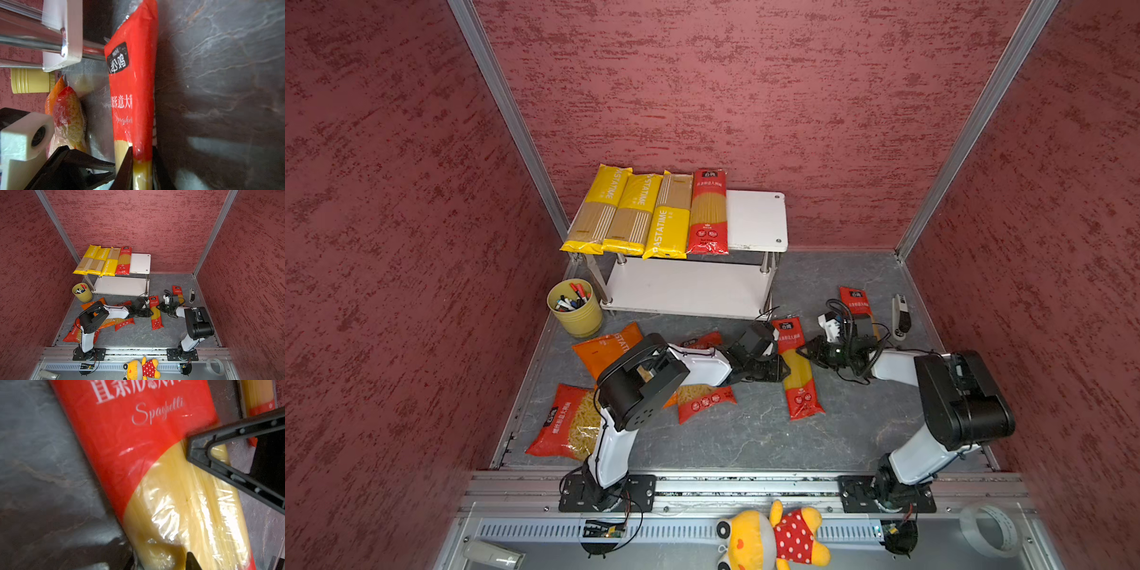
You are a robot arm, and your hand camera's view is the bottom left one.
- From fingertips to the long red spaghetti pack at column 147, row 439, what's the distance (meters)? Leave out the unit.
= 0.072
